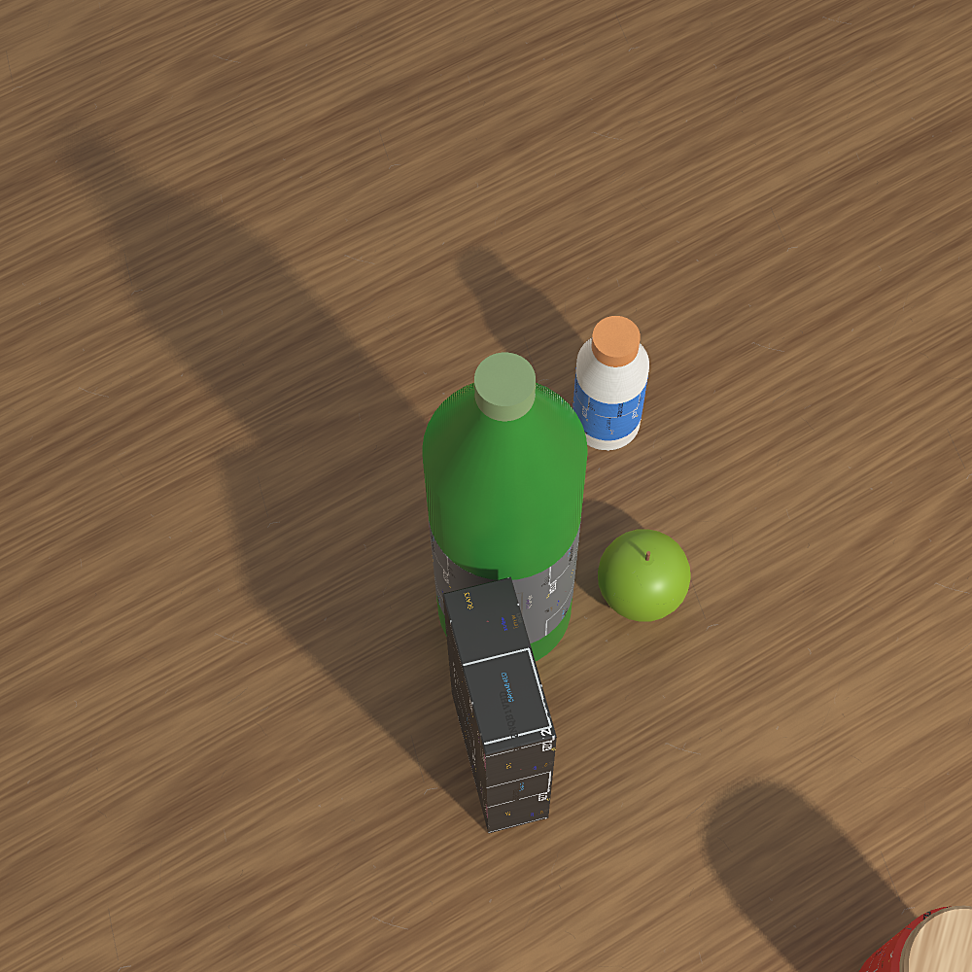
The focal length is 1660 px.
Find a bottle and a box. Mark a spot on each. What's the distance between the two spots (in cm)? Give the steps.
Bottle: at (611, 383), depth ≈ 106.3 cm
Box: at (500, 704), depth ≈ 88.0 cm
Offset across the image ≈ 19.5 cm
Depth offset = 106.3 - 88.0 = 18.3 cm
Total distance = sqrt(offset across the image^2 + depth offset^2) = sqrt(19.5^2 + 18.3^2) = 26.7 cm
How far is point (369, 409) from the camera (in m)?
1.16
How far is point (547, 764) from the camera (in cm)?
91.9
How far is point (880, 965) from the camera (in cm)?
91.9
